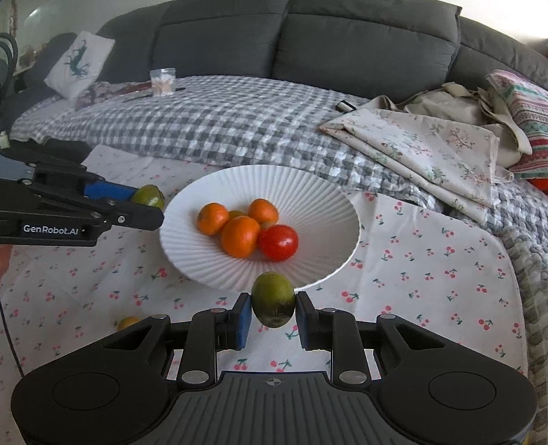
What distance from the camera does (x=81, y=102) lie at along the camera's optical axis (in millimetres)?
746

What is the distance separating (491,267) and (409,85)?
2.030 ft

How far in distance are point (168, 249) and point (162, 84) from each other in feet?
1.90

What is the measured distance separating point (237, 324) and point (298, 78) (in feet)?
2.81

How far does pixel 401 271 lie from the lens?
27.0cm

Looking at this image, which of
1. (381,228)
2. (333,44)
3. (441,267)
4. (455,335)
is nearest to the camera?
(455,335)

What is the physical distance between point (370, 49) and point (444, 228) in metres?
0.64

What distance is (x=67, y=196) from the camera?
0.388ft

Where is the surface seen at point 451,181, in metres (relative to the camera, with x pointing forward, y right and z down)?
(0.336, 0.265, -0.064)

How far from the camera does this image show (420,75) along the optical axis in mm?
618

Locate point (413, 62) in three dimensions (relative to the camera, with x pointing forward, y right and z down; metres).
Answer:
(0.615, 0.408, -0.479)

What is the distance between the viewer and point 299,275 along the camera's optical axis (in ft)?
0.77

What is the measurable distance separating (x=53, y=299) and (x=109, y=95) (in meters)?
0.88

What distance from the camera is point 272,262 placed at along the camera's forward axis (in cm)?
26.9

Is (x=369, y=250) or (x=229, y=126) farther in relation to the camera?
(x=229, y=126)

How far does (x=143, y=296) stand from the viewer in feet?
0.80

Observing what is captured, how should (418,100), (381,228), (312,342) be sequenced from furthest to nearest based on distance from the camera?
(418,100)
(381,228)
(312,342)

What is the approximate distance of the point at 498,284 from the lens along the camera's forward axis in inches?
8.73

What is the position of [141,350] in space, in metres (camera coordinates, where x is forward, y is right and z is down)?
(0.062, -0.037, 0.035)

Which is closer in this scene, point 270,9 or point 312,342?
point 312,342

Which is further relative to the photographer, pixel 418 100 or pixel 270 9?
pixel 270 9

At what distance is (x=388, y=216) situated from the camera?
1.072 feet

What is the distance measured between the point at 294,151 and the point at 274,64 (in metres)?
0.61
